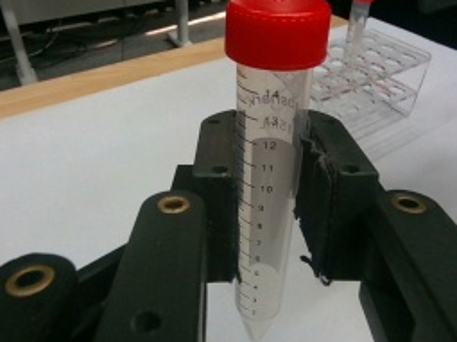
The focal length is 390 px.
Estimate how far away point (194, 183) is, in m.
0.076
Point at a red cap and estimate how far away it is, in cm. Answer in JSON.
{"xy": [276, 18], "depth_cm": 6.9}
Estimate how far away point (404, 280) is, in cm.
5.9
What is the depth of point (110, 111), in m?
0.409
